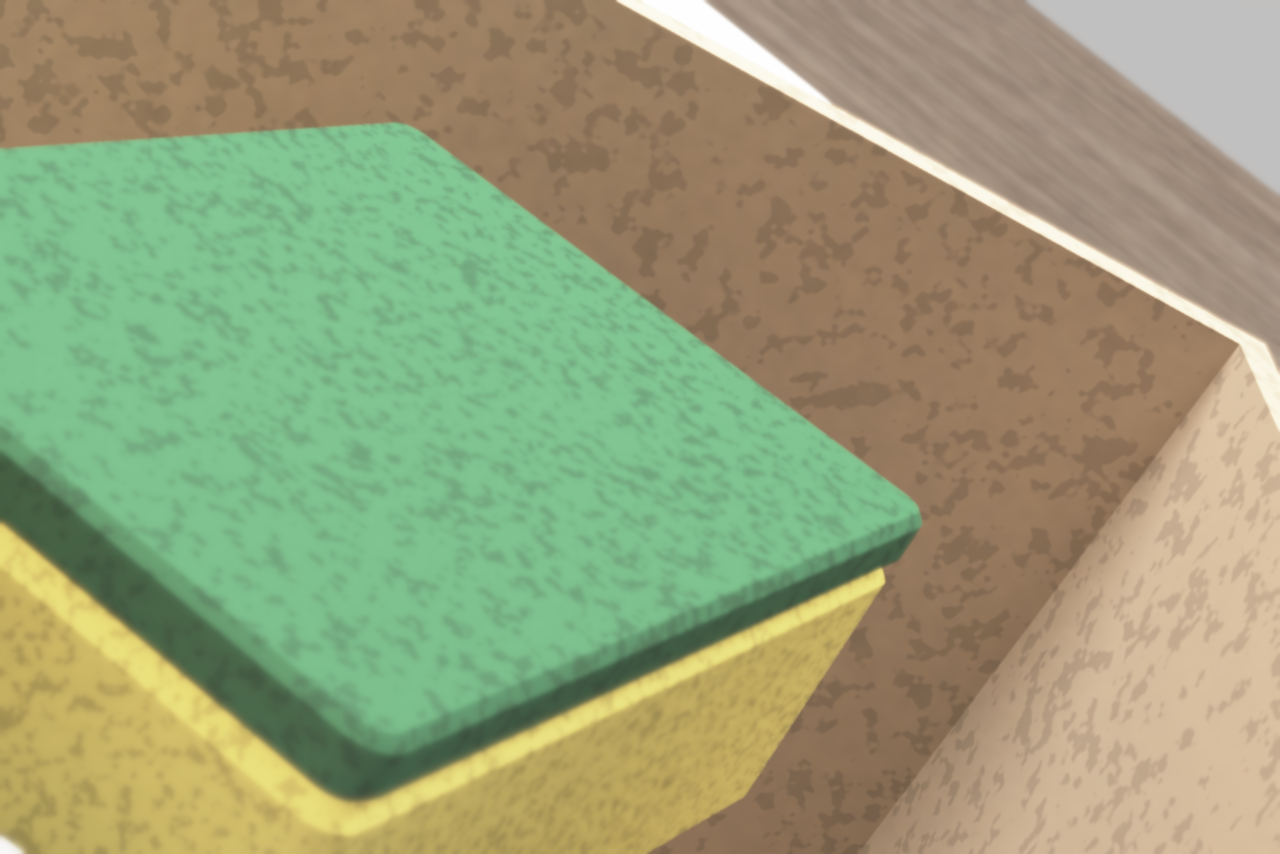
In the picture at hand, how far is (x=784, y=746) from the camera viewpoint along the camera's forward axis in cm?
39.2

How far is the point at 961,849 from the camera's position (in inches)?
14.67

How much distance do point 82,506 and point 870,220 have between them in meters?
0.165

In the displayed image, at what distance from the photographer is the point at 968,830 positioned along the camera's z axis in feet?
1.225

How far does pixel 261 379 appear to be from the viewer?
0.794ft

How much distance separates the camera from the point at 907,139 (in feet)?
12.755

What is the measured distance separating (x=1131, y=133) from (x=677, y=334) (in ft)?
14.117

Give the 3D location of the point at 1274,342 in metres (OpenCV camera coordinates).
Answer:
(0.830, -0.111, 4.033)

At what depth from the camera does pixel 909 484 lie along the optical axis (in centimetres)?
37.5

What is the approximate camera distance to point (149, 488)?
21.6cm

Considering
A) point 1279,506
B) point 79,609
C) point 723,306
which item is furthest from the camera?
point 723,306

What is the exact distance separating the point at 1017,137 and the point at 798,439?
12.890ft

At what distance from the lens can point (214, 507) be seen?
219mm

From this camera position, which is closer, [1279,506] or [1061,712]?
[1279,506]

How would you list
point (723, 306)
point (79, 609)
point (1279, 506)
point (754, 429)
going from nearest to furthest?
point (79, 609)
point (754, 429)
point (1279, 506)
point (723, 306)

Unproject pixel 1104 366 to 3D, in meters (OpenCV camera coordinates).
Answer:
(0.056, -0.007, 0.368)

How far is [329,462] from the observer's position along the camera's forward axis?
0.235m

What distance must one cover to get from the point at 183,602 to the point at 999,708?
0.628 ft

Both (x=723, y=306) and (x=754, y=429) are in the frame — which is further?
(x=723, y=306)

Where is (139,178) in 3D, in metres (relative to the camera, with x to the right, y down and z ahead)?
(-0.043, -0.021, 0.265)

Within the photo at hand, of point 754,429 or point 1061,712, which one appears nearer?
point 754,429

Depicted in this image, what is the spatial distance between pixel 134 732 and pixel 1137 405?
0.617 feet
